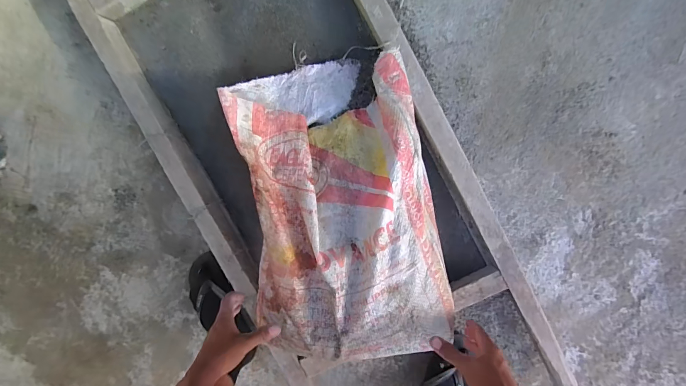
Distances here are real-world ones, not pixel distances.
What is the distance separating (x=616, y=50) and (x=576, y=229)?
13.94 inches

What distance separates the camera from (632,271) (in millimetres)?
669

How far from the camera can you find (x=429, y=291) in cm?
53.9

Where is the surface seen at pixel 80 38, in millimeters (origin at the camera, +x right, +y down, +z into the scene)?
(-561, -331, 688)

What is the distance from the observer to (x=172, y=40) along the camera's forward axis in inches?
26.03

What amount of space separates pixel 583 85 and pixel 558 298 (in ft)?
1.448

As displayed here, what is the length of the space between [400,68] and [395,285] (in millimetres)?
366

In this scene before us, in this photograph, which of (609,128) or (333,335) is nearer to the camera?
(333,335)

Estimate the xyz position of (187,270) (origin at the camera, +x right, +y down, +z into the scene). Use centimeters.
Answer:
(-35.1, 17.4, 72.3)

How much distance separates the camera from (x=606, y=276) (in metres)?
0.676

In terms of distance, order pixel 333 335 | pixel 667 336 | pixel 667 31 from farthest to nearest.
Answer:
pixel 667 336 > pixel 667 31 > pixel 333 335

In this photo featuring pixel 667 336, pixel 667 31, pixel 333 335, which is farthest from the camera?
pixel 667 336

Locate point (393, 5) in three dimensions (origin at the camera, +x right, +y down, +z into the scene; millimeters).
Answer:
(99, -367, 629)

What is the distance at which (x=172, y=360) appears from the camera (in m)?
0.754

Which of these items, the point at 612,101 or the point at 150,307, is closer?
the point at 612,101

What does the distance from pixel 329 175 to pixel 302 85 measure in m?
0.179

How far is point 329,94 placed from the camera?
0.601 metres

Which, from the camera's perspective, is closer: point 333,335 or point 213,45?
point 333,335

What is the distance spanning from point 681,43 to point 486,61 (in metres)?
0.359

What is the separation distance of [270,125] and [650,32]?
0.732m

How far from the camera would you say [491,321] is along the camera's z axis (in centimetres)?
70.6

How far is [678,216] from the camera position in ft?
2.132

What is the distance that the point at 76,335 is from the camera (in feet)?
2.528
